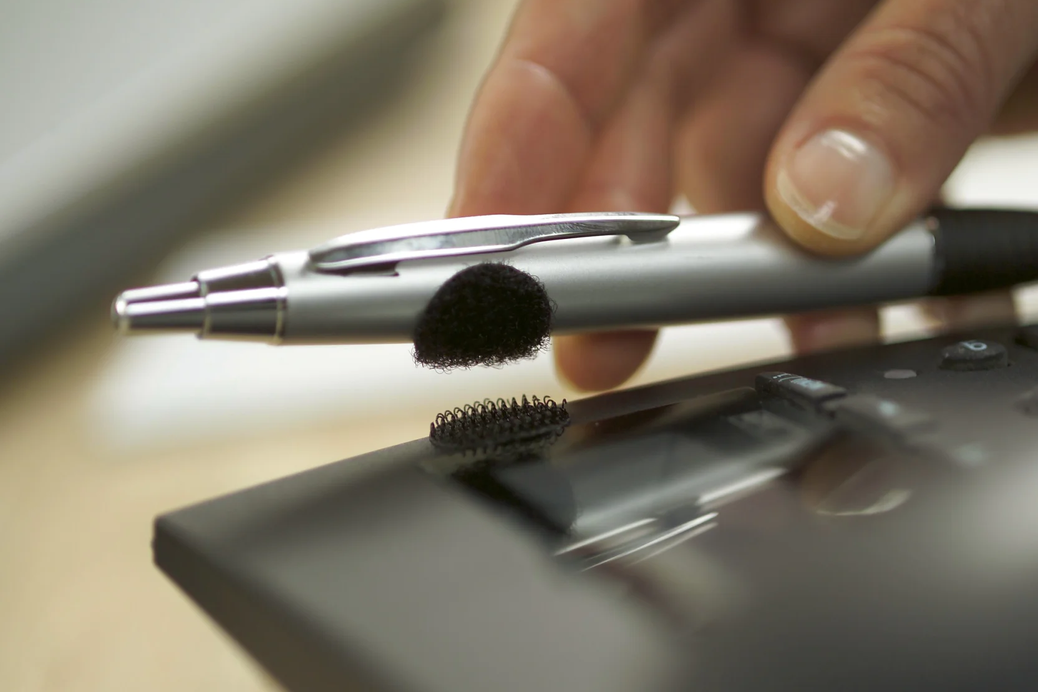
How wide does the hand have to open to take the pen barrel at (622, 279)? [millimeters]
About 12 mm.

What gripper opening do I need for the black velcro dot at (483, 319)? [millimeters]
About 17 mm.

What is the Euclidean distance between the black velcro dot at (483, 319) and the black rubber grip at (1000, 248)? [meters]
About 0.090 m.

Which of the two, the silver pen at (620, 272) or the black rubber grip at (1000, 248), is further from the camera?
The black rubber grip.

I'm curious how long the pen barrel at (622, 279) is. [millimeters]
About 85 mm.

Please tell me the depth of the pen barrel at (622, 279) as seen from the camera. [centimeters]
About 18.9 cm.

